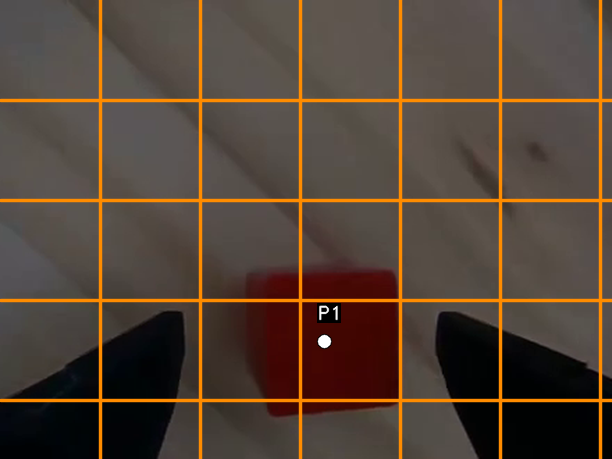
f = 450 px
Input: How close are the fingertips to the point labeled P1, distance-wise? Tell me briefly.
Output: 20 millimetres in a straight line.
